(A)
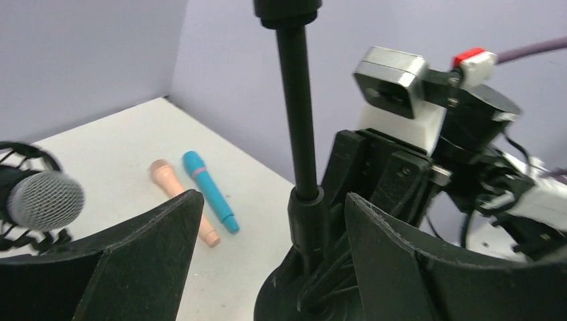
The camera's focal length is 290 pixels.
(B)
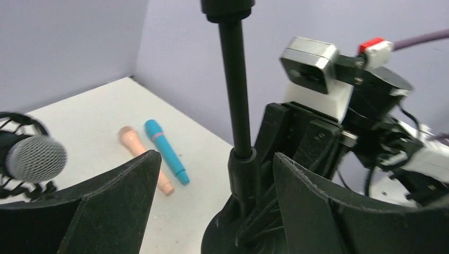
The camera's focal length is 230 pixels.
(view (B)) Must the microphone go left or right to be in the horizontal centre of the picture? right
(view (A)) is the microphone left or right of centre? left
